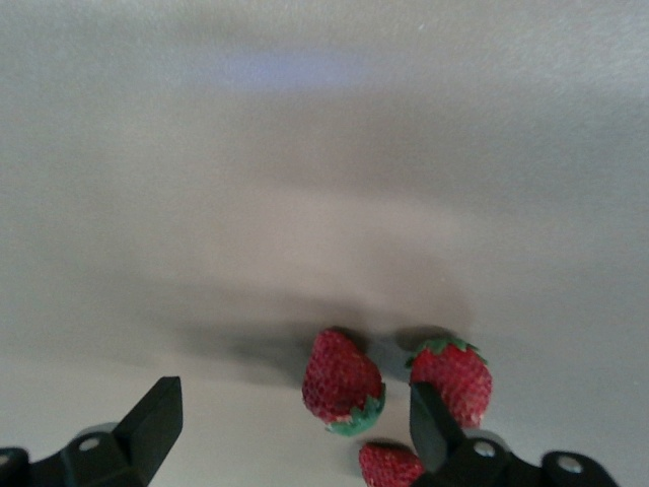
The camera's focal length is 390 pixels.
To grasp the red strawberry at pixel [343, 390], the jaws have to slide right.
